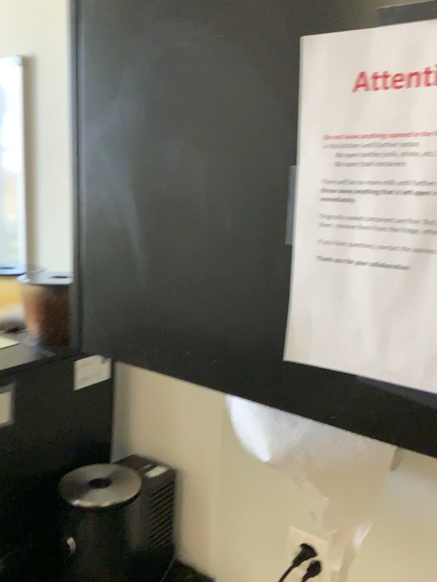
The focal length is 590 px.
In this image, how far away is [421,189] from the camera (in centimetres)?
47

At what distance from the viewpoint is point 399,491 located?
2.90 ft

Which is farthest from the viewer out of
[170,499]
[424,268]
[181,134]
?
[170,499]

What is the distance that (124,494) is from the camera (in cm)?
102

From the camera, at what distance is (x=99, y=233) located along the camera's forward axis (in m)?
0.72

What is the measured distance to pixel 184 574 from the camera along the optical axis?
112 centimetres

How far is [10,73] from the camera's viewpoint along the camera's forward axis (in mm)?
1361

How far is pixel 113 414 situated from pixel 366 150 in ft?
2.93

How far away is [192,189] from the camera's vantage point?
63 centimetres

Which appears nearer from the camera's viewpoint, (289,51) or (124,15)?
(289,51)

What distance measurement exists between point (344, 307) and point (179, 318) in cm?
21

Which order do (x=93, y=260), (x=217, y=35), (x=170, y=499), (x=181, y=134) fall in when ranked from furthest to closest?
(x=170, y=499) > (x=93, y=260) > (x=181, y=134) > (x=217, y=35)

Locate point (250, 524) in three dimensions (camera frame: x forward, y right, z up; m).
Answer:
(1.11, 0.06, -0.43)

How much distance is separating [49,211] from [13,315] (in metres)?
0.26

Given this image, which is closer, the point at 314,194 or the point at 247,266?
the point at 314,194

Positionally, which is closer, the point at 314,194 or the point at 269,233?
the point at 314,194

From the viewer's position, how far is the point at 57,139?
4.21 feet

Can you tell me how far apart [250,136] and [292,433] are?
0.42 meters

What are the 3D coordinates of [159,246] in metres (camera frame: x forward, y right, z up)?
(0.68, -0.07, 0.05)

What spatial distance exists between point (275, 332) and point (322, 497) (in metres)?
0.41

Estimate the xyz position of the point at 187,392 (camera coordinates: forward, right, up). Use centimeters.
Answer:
(113, -6, -19)

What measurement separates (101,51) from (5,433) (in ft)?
2.07

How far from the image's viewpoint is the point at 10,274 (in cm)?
123
